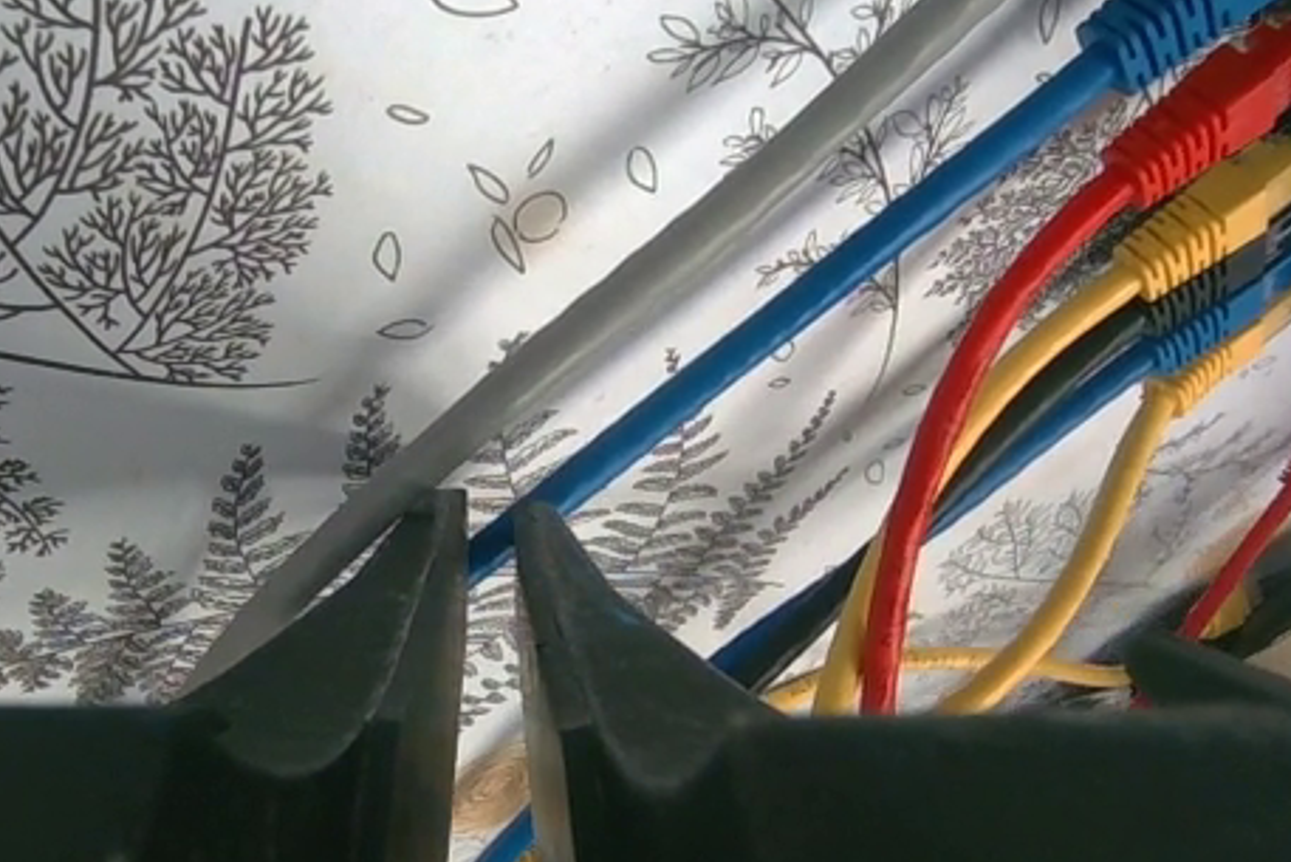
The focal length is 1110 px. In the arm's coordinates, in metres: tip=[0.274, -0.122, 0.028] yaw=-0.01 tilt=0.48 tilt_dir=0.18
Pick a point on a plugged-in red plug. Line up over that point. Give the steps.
Plugged-in red plug: at (1250, 91)
Where the gripper would land: (487, 520)
Gap right in the image ≈ 0.115 m
Gap up in the image ≈ 0.039 m
Image right, in the arm's axes = (cos(yaw), sin(yaw)) = (cos(-0.01), sin(-0.01)) = (1.000, -0.010)
Image up, in the arm's axes = (-sin(yaw), cos(yaw)) = (0.010, 1.000)
Move = gap right × image right + gap up × image up = 0.115 × (1.000, -0.010) + 0.039 × (0.010, 1.000) = (0.115, 0.038) m
New position = tip + move = (0.274, -0.122) + (0.115, 0.038) = (0.389, -0.084) m
Distance to move = √(0.115² + 0.038²) = 0.121 m
Lined up before moving (within 0.02 m)? 0.121 ≥ 0.02, so no
